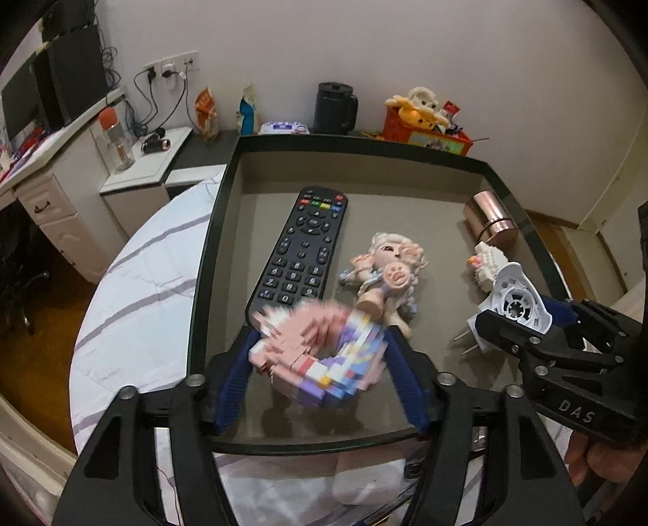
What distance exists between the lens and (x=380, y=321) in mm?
138

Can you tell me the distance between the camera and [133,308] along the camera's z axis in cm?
15.5

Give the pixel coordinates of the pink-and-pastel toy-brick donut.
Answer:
[320,356]

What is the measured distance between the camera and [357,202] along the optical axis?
0.776ft

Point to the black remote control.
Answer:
[302,250]

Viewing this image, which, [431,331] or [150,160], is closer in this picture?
[431,331]

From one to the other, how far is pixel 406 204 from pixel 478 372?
0.581ft

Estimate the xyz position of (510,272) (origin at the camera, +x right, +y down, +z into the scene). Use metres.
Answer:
(0.140, 0.005, 0.142)

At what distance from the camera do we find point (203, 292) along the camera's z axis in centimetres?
12.0

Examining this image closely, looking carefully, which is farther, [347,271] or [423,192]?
[423,192]

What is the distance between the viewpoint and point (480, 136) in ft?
3.18

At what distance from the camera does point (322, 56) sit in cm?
68.6

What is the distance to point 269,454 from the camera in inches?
3.13

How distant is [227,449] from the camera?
0.08m

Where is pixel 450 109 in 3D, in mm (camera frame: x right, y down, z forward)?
(574, -680, 810)

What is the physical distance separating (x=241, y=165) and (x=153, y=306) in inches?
5.65

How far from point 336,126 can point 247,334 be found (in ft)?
2.97

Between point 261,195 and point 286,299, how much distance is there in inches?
4.83

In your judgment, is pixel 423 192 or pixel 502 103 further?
pixel 502 103

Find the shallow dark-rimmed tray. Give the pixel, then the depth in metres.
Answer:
[211, 242], 0.137 metres
